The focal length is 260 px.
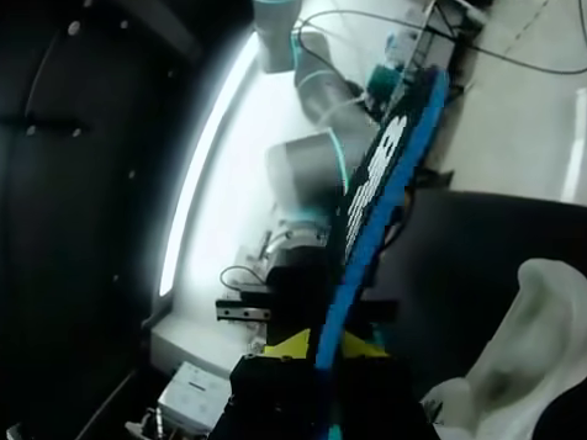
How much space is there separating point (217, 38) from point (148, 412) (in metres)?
4.698

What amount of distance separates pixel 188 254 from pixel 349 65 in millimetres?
3311

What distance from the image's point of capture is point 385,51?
264.1 centimetres

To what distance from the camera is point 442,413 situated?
11.7cm

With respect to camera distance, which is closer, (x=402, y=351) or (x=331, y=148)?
(x=331, y=148)

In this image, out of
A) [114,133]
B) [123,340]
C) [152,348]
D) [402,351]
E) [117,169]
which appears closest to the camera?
[402,351]

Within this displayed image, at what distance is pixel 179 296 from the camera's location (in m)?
3.638

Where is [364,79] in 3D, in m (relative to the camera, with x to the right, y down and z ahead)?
(0.812, -1.734, 2.769)

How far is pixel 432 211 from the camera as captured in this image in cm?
58.2

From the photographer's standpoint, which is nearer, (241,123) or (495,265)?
(495,265)

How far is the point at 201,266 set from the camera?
3.486 metres

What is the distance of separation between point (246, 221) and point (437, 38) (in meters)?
3.679

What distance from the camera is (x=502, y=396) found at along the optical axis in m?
0.109

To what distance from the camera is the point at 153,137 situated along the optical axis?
2.856m

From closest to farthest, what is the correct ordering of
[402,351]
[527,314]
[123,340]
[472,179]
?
[527,314], [402,351], [472,179], [123,340]

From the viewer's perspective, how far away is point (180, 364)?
305.4 centimetres

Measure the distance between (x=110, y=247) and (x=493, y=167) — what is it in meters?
4.076

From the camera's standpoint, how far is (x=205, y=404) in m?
2.361

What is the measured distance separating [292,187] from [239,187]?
300.9 centimetres

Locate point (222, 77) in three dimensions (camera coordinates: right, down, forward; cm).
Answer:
(-84.7, -161.7, 257.2)

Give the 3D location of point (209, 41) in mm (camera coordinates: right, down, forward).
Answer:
(-1191, -2348, 2723)

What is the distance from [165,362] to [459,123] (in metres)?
4.890

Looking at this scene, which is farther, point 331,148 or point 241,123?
point 241,123
